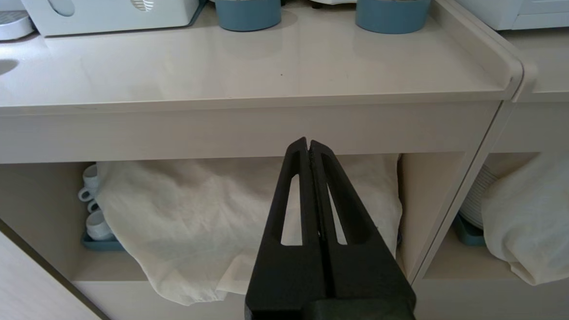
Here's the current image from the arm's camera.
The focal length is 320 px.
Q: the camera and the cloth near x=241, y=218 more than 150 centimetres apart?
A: no
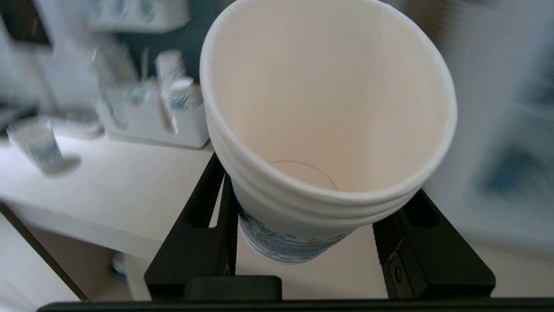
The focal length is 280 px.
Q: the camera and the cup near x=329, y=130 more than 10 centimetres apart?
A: yes
